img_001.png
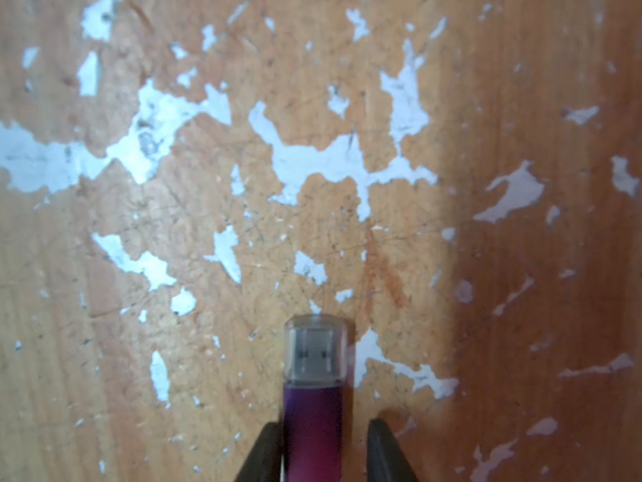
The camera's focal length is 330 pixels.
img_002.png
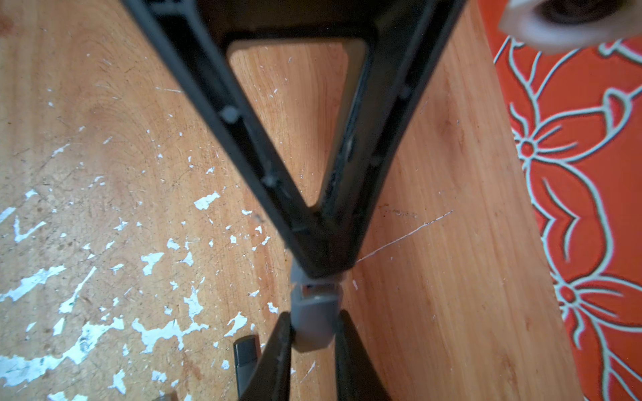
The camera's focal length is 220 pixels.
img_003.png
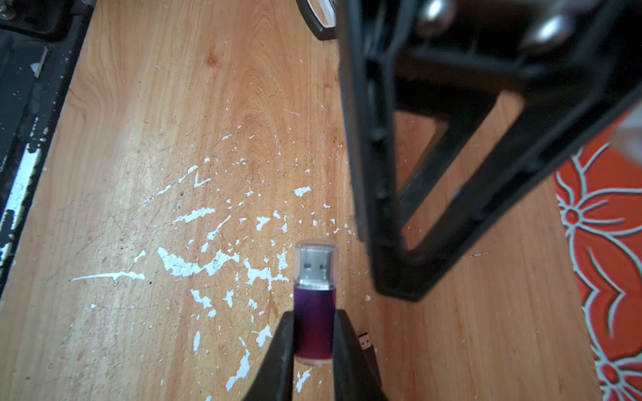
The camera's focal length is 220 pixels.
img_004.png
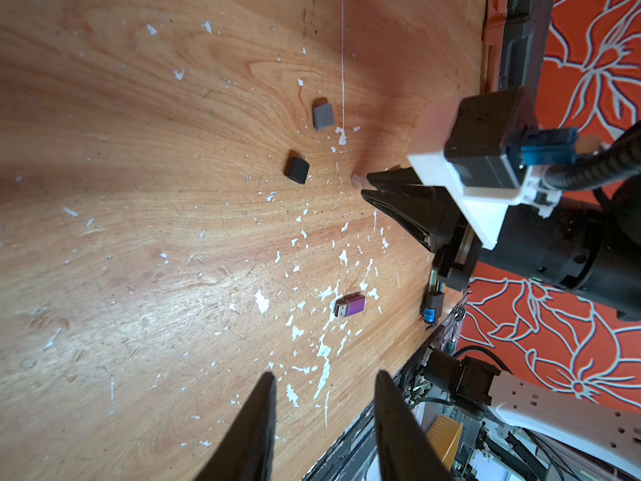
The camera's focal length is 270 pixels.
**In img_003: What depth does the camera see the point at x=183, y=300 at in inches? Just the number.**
8.0

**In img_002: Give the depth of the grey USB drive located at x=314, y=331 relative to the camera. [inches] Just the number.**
3.6

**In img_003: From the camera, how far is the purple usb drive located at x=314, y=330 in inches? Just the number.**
3.5

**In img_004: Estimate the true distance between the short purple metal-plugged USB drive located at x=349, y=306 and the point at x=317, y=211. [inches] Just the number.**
4.4

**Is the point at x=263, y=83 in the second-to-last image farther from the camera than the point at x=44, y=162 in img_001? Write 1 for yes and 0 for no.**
1

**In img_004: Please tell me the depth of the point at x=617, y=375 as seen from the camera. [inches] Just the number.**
23.5

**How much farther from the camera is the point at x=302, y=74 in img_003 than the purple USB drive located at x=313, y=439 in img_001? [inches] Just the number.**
8.1

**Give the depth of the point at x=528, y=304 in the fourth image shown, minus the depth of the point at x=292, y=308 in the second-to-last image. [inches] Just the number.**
18.1

